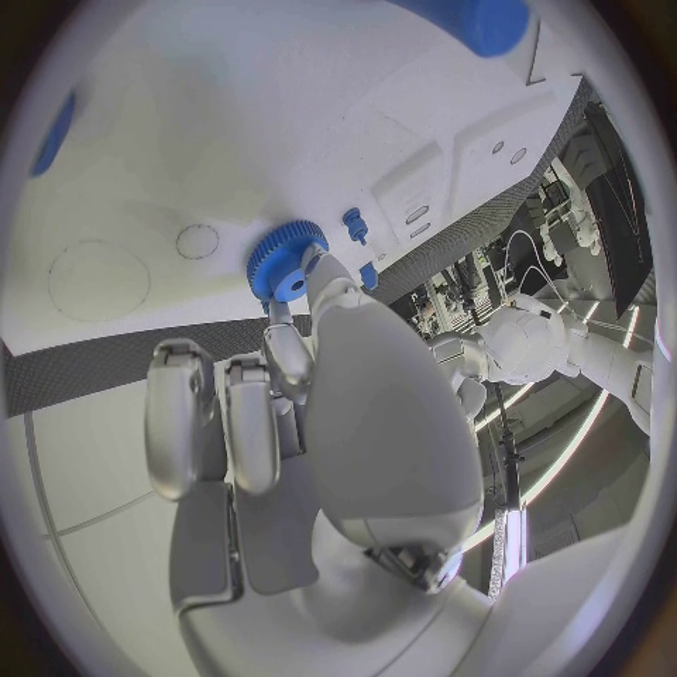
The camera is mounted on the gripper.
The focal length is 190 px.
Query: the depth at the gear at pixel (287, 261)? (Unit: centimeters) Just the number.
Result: 12.3
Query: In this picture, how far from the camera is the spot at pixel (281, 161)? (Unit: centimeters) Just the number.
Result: 7.1
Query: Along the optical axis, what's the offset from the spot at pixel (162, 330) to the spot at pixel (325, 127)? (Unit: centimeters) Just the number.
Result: -7.1
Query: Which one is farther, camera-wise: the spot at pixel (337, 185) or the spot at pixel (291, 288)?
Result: spot at pixel (291, 288)
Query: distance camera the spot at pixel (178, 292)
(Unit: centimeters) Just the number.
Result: 10.6
